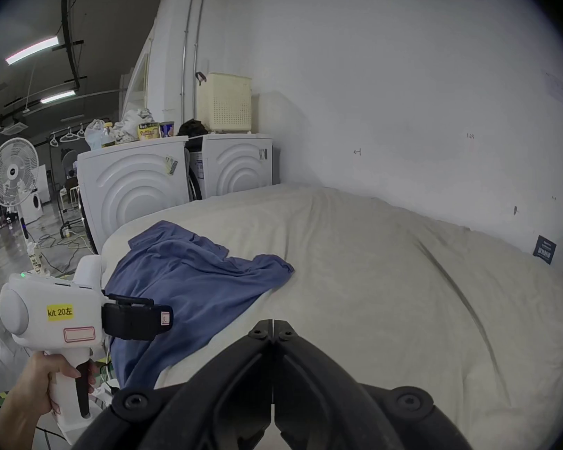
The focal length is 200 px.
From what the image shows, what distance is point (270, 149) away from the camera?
1348mm

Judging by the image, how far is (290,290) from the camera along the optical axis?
34.3 centimetres

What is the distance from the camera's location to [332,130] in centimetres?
115.4

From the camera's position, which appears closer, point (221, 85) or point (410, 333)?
point (410, 333)

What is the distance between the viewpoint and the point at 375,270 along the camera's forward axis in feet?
1.301

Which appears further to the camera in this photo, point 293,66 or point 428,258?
point 293,66

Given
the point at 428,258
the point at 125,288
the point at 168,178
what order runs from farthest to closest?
the point at 168,178
the point at 428,258
the point at 125,288

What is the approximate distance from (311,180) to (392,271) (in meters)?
1.061

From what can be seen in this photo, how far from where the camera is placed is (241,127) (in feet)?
4.503

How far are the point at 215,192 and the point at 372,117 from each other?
40.02 inches

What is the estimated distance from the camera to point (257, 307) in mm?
303

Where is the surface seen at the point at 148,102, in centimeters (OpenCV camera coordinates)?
(-155.7, -149.6, 170.6)

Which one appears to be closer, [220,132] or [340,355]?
[340,355]

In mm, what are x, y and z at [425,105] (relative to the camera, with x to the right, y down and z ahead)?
(749, -624, 727)

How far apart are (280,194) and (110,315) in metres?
0.898

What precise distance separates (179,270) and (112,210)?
65.0 centimetres

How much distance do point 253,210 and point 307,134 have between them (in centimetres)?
83.5

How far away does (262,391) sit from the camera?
7.1 cm

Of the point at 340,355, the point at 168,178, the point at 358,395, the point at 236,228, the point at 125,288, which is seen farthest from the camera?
the point at 168,178

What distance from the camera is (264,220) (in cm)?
64.7

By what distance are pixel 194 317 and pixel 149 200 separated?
79.7 centimetres

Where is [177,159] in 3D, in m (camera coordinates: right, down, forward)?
(-0.521, -0.342, 0.879)

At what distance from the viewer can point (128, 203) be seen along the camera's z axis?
2.432 ft
